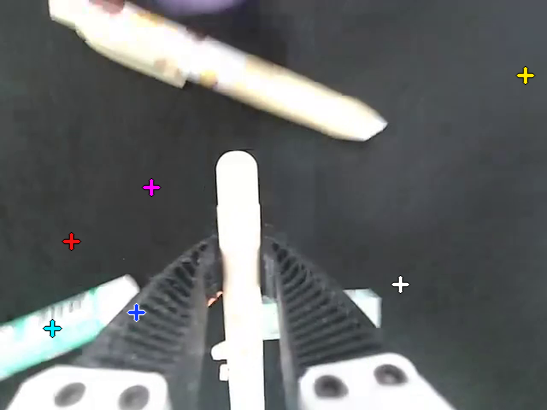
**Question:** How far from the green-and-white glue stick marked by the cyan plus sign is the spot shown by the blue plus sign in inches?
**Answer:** Straight line: 3.5 inches.

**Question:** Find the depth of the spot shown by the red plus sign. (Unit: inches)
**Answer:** Around 6.7 inches.

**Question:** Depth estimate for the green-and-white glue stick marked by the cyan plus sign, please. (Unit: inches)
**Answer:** About 6.3 inches.

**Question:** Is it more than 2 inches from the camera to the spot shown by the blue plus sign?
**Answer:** Yep

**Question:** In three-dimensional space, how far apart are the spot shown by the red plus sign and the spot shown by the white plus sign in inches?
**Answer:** Looks like 6.0 inches.

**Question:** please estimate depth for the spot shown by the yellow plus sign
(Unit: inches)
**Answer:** Its depth is about 6.9 inches.

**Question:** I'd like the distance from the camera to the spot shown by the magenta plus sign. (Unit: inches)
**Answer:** About 6.7 inches.

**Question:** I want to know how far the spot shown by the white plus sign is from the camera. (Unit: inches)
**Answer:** Approximately 7.3 inches.

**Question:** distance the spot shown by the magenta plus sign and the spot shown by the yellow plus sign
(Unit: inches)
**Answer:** Approximately 6.9 inches.

